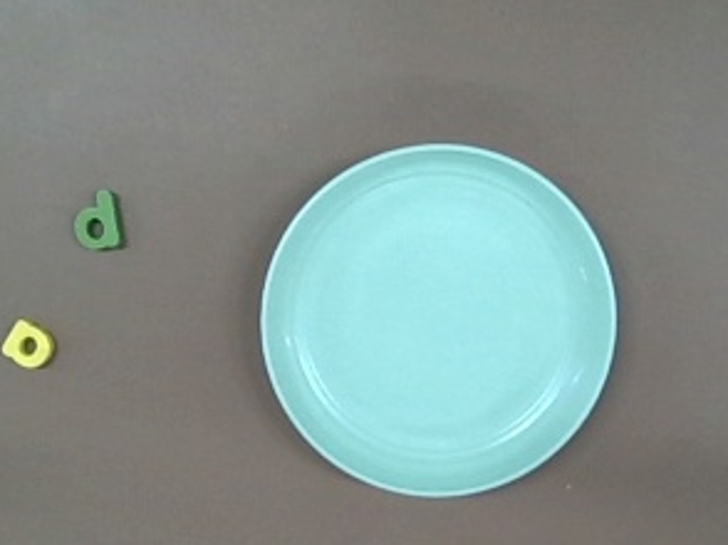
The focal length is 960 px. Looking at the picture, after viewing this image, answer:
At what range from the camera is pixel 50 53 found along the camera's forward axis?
0.561 metres

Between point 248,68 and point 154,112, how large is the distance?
0.194 feet

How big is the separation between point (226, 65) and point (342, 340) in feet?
0.549

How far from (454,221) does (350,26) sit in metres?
0.122

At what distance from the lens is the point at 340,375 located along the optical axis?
561mm

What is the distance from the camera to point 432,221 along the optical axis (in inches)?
21.75

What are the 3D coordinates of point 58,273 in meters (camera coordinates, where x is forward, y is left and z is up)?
(0.571, 0.179, -0.002)

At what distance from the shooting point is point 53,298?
0.572 m

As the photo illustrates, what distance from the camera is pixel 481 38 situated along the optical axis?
1.802ft

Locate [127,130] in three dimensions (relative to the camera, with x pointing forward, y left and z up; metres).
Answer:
(0.562, 0.134, 0.079)

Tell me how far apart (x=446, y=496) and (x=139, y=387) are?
0.643 ft

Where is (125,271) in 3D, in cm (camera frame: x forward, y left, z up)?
(56.9, 13.9, 0.0)

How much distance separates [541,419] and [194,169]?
247mm

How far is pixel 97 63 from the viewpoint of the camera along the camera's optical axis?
1.836 ft

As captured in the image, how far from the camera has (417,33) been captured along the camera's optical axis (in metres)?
0.551

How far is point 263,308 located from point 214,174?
8.4 centimetres

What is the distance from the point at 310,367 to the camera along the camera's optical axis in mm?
558

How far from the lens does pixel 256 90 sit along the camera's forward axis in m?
0.557
